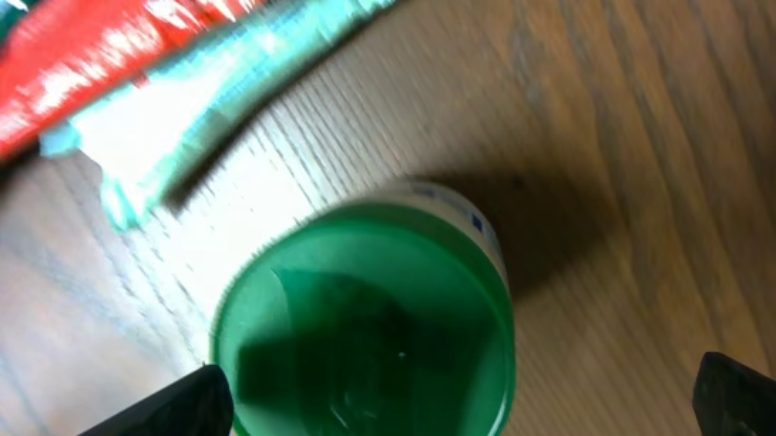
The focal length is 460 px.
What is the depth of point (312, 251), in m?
0.089
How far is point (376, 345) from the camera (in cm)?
9.0
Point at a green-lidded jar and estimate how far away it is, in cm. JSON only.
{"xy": [365, 352], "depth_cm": 9.1}
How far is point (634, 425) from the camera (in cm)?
18.5
